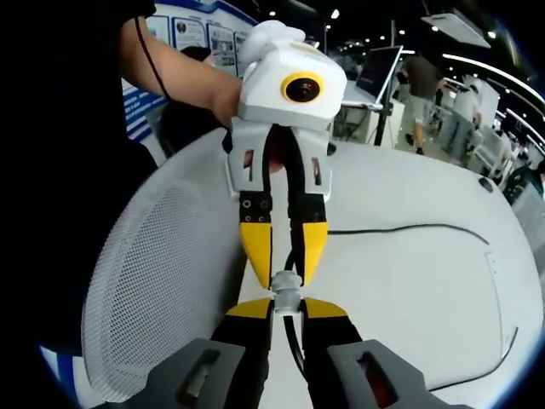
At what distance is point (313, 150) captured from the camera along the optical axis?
14.0cm

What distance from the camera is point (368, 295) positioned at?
0.222 metres

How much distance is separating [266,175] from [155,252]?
0.177 m

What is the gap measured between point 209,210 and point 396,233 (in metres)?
0.339

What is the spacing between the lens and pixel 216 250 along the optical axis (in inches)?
10.63

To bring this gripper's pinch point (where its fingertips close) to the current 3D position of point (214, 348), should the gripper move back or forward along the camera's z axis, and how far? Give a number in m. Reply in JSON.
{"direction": "back", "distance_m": 0.077}

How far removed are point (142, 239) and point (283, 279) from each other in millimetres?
184

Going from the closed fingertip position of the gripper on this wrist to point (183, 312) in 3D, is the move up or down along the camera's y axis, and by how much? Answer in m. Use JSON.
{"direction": "down", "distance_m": 0.072}

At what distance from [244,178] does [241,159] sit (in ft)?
0.048

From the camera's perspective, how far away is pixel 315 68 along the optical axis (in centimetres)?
8.2

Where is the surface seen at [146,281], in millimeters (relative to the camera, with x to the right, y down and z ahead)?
(-160, 83, 159)

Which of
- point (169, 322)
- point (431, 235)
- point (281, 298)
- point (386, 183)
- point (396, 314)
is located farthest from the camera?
point (386, 183)

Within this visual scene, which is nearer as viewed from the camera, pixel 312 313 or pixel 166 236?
pixel 312 313

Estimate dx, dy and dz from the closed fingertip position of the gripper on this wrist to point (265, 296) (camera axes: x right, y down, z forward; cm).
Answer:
(-2.6, 5.6, 10.7)

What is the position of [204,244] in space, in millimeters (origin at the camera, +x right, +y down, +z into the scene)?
(-116, 49, 255)

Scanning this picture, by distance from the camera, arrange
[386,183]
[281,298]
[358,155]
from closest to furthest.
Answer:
[281,298] < [386,183] < [358,155]

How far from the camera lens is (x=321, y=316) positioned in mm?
80

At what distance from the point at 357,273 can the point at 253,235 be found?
0.673 feet

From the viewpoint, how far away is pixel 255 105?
0.108 m

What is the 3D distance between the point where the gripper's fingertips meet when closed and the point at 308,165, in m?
0.100

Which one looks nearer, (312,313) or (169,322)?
(312,313)

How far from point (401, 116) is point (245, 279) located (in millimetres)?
2028

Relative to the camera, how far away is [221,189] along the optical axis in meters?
0.304

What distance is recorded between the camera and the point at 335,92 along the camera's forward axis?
99 millimetres

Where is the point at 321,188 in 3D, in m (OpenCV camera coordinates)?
(0.031, -0.018, 0.136)

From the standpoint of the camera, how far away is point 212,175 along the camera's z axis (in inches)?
11.40

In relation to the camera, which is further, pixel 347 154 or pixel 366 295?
pixel 347 154
